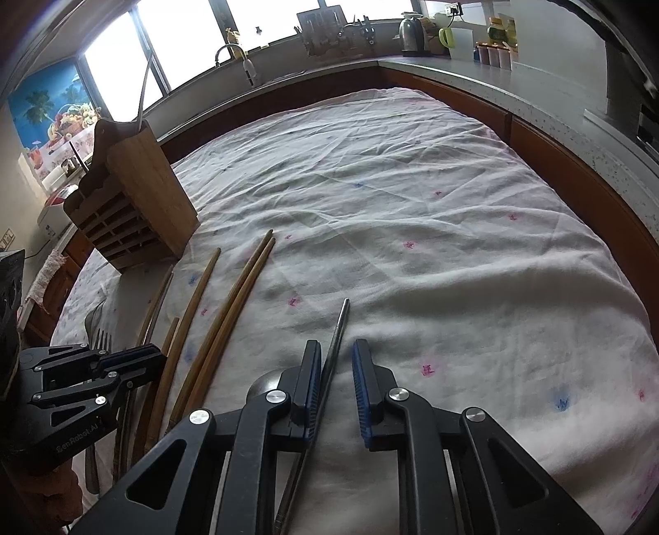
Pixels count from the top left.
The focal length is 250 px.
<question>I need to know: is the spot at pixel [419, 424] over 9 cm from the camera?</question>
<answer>no</answer>
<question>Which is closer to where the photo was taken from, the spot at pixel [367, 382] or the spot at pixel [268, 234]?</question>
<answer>spot at pixel [367, 382]</answer>
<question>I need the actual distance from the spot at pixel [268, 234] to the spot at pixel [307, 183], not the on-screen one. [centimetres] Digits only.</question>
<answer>7.3</answer>
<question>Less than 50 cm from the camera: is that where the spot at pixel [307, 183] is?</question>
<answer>yes</answer>
